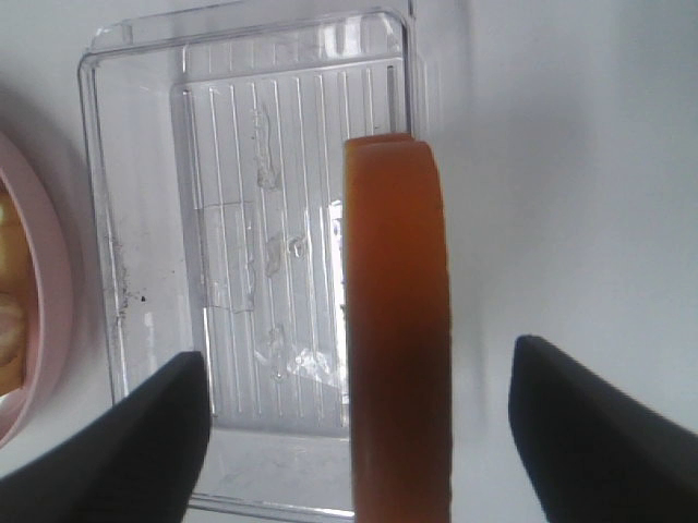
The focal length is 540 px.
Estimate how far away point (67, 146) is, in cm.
28.4
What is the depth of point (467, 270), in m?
0.23
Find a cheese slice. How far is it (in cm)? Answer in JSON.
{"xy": [396, 272], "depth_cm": 10.2}
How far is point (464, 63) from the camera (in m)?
0.23
